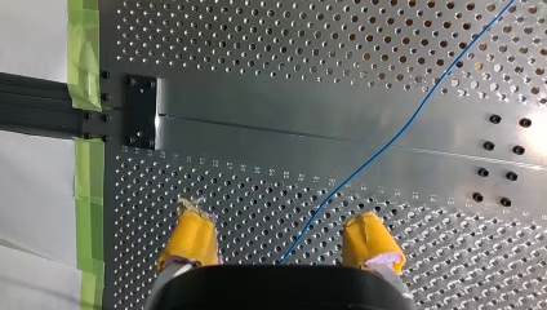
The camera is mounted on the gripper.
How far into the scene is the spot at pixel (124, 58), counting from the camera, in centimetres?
Looks like 53.2cm.
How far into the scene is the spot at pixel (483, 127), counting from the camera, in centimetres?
Looks like 43.4cm.
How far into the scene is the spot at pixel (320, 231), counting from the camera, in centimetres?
Looks like 50.7cm.
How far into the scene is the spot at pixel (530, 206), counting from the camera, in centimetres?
Looks like 43.7cm.
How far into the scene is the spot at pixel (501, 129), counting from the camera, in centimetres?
Looks like 43.0cm.
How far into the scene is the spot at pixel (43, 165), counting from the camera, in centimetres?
Looks like 60.5cm.
